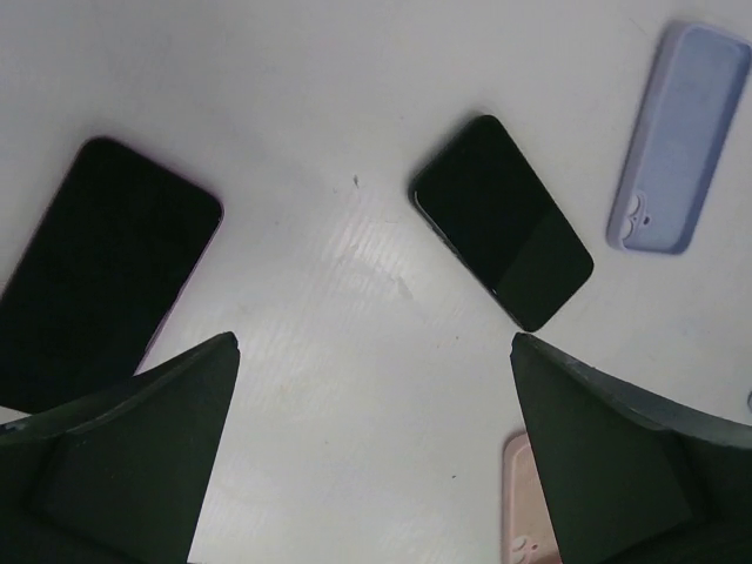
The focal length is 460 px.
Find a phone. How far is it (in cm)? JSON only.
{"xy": [126, 229], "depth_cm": 22.3}
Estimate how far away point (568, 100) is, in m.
0.283
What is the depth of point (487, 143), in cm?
26.8
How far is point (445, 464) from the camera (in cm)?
34.4
